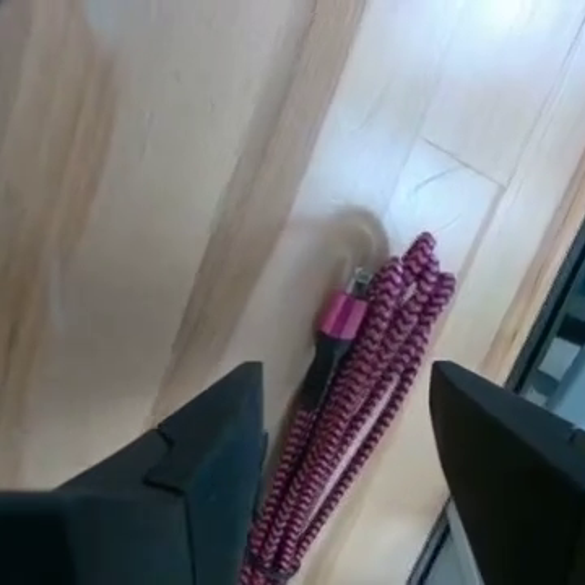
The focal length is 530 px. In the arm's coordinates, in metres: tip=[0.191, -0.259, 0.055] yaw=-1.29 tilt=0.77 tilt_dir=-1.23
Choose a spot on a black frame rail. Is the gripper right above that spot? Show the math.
Black frame rail: pixel (579, 264)
Going straight down, the gripper lands at: (259, 349)
Gap right in the image ≈ 0.143 m
Gap up in the image ≈ 0.001 m
Image right, in the arm's axes = (cos(yaw), sin(yaw)) = (cos(-1.29), sin(-1.29)) = (0.277, -0.961)
Image up, in the arm's axes = (-sin(yaw), cos(yaw)) = (0.961, 0.277)
Move = gap right · image right + gap up · image up = 0.143 · (0.277, -0.961) + 0.001 · (0.961, 0.277) = (0.041, -0.137) m
New position = tip + move = (0.191, -0.259) + (0.041, -0.137) = (0.232, -0.396) m
Distance to move = √(0.041² + (-0.137)²) = 0.143 m
Lined up (within 0.02 m)? 0.143 ≥ 0.02, so no
